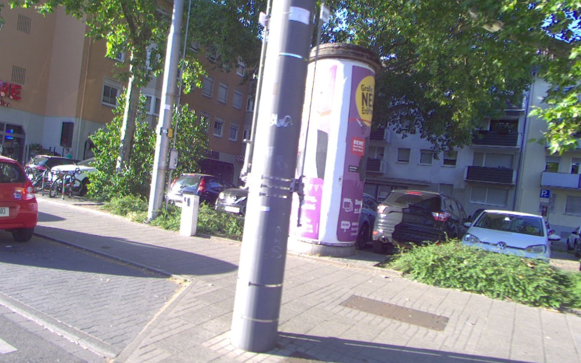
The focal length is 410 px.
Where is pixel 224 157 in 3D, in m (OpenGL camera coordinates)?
(-5.68, 1.96, -35.16)

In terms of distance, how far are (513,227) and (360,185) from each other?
11.7 feet

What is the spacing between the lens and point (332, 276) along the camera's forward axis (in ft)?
22.5

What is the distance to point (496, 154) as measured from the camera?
34597mm

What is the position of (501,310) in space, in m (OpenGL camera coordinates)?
(2.98, -1.77, -5.96)

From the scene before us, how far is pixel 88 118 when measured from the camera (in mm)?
23320

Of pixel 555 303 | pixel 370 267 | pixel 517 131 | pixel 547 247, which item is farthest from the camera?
pixel 517 131

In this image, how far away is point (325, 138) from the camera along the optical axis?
8.24 metres

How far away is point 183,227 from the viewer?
9207mm

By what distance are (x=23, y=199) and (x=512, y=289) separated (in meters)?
8.05

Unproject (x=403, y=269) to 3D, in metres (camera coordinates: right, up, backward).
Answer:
(2.00, -1.52, -7.39)

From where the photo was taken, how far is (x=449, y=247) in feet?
25.8

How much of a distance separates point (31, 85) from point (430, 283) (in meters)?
24.8

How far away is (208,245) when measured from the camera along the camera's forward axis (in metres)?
8.34

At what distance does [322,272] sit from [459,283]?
7.27 feet

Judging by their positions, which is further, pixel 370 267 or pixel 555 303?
pixel 370 267

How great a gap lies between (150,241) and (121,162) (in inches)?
281

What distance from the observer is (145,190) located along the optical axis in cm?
1436

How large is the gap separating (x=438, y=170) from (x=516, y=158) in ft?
19.0

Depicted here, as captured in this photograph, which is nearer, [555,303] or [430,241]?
[555,303]

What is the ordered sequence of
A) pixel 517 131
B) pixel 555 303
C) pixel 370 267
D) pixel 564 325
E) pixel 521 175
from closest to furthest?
pixel 564 325
pixel 555 303
pixel 370 267
pixel 521 175
pixel 517 131

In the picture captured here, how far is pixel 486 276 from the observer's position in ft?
22.2

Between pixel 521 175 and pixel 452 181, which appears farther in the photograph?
pixel 452 181
